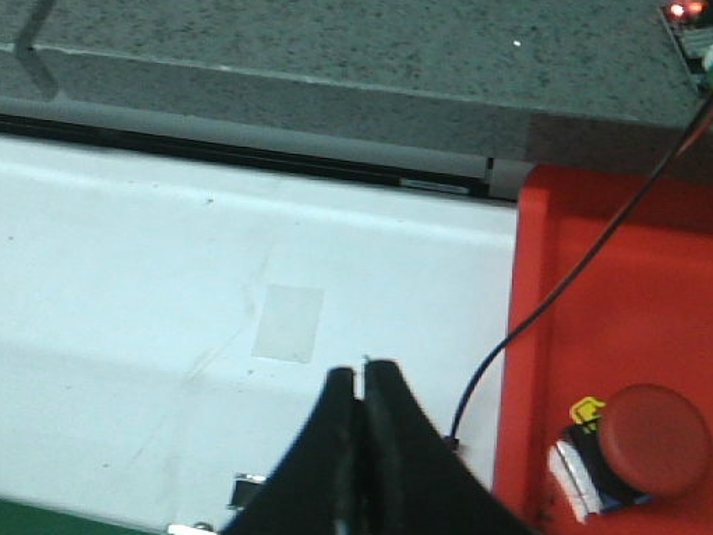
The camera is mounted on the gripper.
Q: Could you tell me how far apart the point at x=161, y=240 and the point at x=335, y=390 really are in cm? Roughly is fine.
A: 29
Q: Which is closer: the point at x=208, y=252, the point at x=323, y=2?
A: point at x=323, y=2
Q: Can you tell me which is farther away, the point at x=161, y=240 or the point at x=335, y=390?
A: point at x=161, y=240
